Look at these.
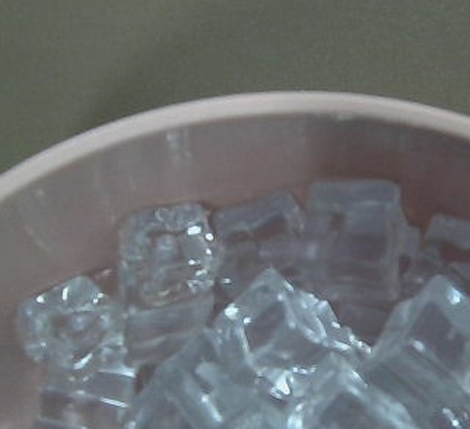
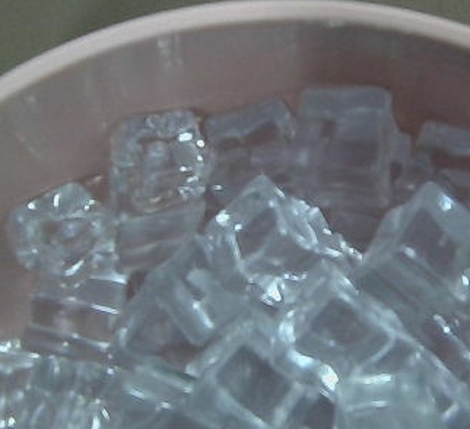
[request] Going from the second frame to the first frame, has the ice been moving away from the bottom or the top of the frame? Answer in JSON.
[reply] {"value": "the top"}
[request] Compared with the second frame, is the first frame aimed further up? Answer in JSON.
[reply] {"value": "yes"}
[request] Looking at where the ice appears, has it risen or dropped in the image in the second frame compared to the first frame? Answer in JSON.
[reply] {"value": "risen"}
